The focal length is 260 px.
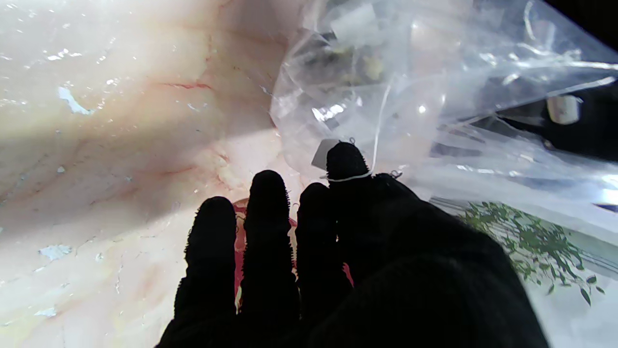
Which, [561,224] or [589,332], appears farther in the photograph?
[561,224]

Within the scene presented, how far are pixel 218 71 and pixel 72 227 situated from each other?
15.0 centimetres

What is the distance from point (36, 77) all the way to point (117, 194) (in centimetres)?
8.4

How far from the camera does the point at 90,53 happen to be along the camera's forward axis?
0.486 ft

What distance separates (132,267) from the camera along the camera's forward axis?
0.21 metres

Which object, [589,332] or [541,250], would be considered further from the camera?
[541,250]

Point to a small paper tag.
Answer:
(323, 153)

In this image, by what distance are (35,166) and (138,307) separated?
0.15 metres

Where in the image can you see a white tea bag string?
(376,145)

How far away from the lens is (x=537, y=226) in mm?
699

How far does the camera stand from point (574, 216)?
72.1 centimetres

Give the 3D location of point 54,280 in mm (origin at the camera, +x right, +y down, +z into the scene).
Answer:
(-173, 73, 173)

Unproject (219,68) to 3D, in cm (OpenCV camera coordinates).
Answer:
(-7.7, -8.4, 21.6)

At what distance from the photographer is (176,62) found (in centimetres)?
18.7

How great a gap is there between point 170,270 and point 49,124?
15.7cm

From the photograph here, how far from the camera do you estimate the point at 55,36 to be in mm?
135

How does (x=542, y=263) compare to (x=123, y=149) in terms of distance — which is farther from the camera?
(x=542, y=263)

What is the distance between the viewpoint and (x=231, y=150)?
25.3 centimetres

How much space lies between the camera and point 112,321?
216mm

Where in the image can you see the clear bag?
(435, 97)
